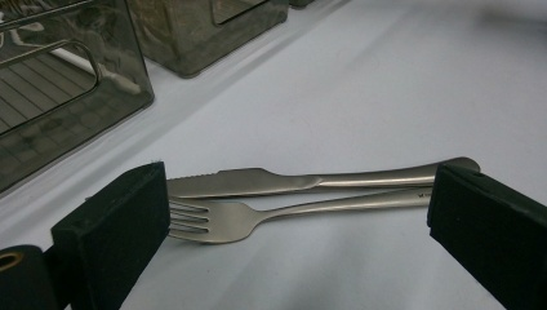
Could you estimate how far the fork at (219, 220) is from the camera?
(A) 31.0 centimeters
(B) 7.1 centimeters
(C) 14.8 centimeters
(C) 14.8 centimeters
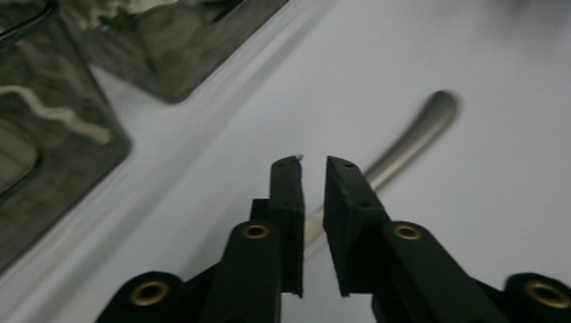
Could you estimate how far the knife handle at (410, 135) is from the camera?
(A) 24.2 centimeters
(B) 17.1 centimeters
(B) 17.1 centimeters
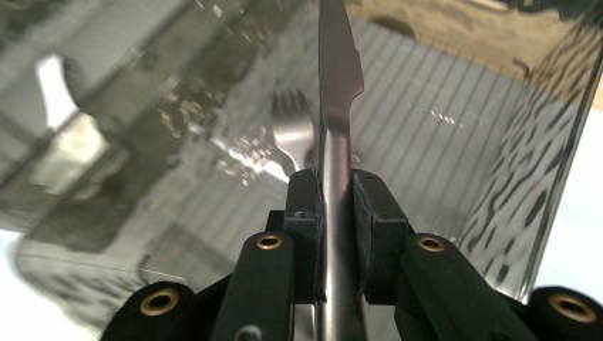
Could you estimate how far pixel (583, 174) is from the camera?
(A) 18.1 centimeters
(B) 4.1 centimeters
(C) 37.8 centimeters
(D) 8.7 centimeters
(A) 18.1 centimeters
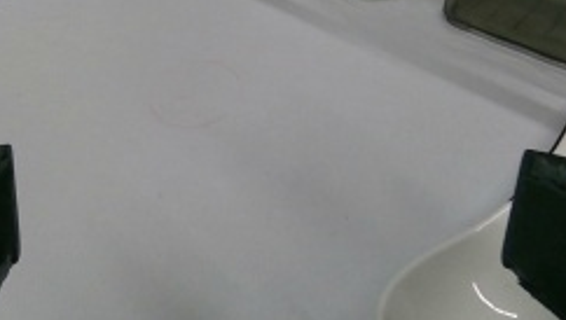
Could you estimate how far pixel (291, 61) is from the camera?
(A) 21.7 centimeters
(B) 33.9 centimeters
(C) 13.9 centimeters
(A) 21.7 centimeters
